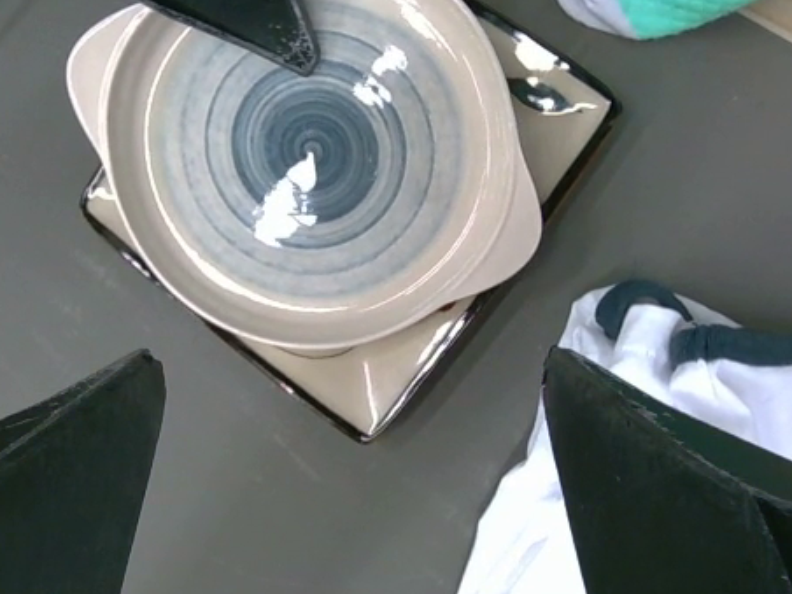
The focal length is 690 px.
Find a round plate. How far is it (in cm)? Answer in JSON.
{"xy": [318, 209], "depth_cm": 32.7}
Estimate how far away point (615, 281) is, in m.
0.336
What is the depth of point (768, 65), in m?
0.329
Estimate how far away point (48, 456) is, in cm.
9.4
